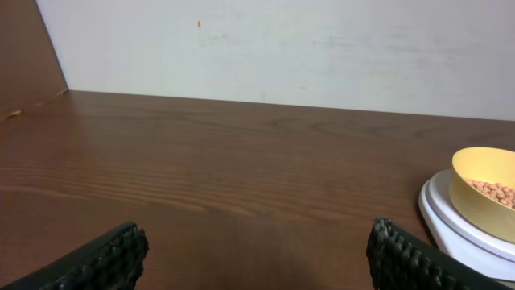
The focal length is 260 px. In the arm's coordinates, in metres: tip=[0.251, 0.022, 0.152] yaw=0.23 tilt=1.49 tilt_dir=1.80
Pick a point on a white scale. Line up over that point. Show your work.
White scale: at (484, 252)
Spot straight below the gripper: below the image
Error right in the image ≈ 0.231 m
Error up in the image ≈ 0.103 m
Image right, in the arm's axes = (cos(yaw), sin(yaw)) = (cos(0.23), sin(0.23)) = (0.974, 0.228)
Image up, in the arm's axes = (-sin(yaw), cos(yaw)) = (-0.228, 0.974)
Move = error right × image right + error up × image up = 0.231 × (0.974, 0.228) + 0.103 × (-0.228, 0.974) = (0.202, 0.153) m
New position = tip + move = (0.251, 0.022) + (0.202, 0.153) = (0.453, 0.175) m
Distance to move = √(0.202² + 0.153²) = 0.253 m
Lined up before the move (within 0.02 m)? 0.253 ≥ 0.02, so no
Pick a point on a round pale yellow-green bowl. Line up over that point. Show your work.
Round pale yellow-green bowl: at (481, 163)
Spot straight below the gripper: below the image
Error right in the image ≈ 0.272 m
Error up in the image ≈ 0.192 m
Image right, in the arm's axes = (cos(yaw), sin(yaw)) = (cos(0.23), sin(0.23)) = (0.974, 0.228)
Image up, in the arm's axes = (-sin(yaw), cos(yaw)) = (-0.228, 0.974)
Move = error right × image right + error up × image up = 0.272 × (0.974, 0.228) + 0.192 × (-0.228, 0.974) = (0.221, 0.249) m
New position = tip + move = (0.251, 0.022) + (0.221, 0.249) = (0.472, 0.271) m
Distance to move = √(0.221² + 0.249²) = 0.333 m
Lined up before the move (within 0.02 m)? 0.333 ≥ 0.02, so no
